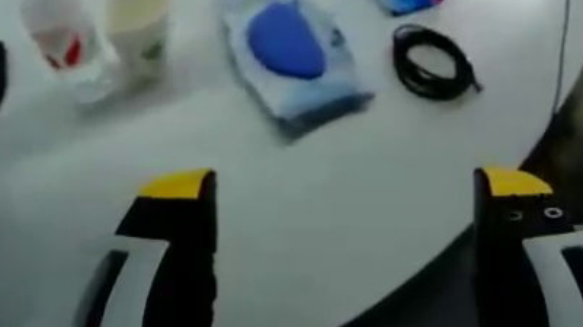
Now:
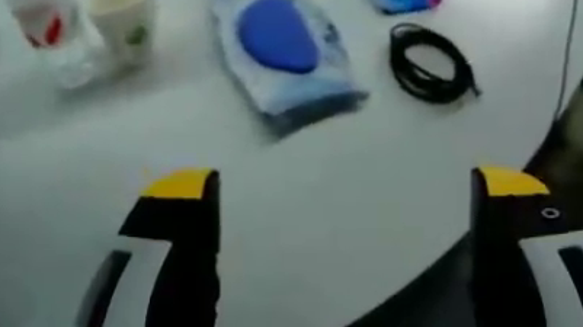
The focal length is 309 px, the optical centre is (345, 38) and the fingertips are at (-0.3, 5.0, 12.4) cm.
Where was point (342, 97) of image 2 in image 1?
[349, 99]
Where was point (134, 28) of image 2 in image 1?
[151, 45]
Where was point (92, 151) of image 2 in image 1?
[114, 163]
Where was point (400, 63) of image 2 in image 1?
[403, 64]
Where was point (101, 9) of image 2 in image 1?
[116, 27]
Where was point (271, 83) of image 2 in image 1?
[281, 89]
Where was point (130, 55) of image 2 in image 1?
[145, 70]
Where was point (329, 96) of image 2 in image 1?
[337, 99]
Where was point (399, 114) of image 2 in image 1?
[404, 112]
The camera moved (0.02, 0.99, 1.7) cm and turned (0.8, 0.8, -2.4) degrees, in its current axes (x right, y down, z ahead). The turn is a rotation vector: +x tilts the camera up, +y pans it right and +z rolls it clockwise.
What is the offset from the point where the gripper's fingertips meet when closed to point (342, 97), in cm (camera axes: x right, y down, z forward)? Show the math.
In image 1: (349, 99)
Lens distortion: small
Corrected for the turn = (349, 99) rotated by (-0.8, -0.8, 2.4) degrees = (342, 104)
Parallax in y = 104 - 97 = 7 px, too small to triangulate
Estimated depth ~ 28.1 cm
Right of the camera = (x - centre x) * depth / focal length = (342 - 345) * 28.1 / 309 = -0.3 cm
Down from the camera = (y - centre y) * depth / focal length = (97 - 38) * 28.1 / 309 = 5.4 cm
Offset = (right, down, depth) - fingertips = (-0.3, 5.4, 28.1) - (-0.3, 5.0, 12.4) = (0.0, 0.4, 15.7) cm
Between the fingers? no
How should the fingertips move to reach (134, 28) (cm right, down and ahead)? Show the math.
In image 1: (151, 45)
Lens distortion: too large to triangulate
Estimated depth ~ 21.2 cm
Right of the camera ~ -17.4 cm
Down from the camera ~ -0.8 cm
Offset = (right, down, depth) - fingertips = (-17.4, -0.8, 21.2) - (-0.3, 5.0, 12.4) = (-17.1, -5.8, 8.8) cm
Between the fingers? no
